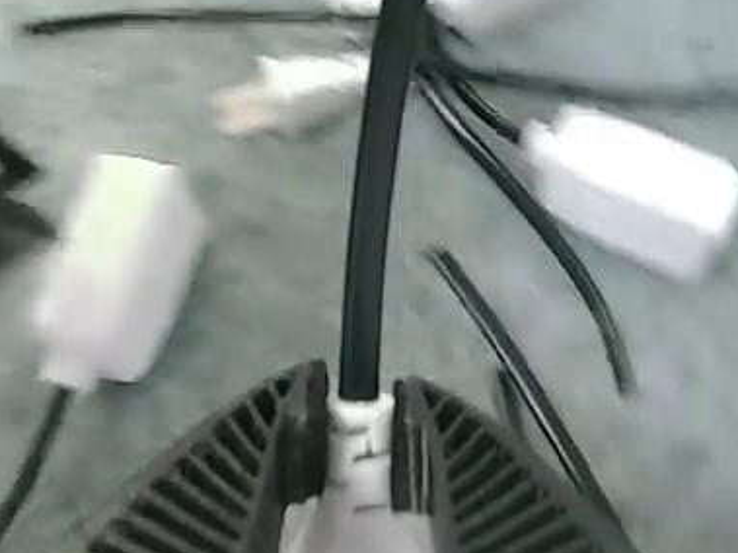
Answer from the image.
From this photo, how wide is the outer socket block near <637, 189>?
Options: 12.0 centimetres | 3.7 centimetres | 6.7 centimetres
3.7 centimetres
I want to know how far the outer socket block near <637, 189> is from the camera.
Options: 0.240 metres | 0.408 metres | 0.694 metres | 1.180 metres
0.240 metres
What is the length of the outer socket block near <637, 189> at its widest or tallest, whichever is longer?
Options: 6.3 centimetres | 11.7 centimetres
6.3 centimetres
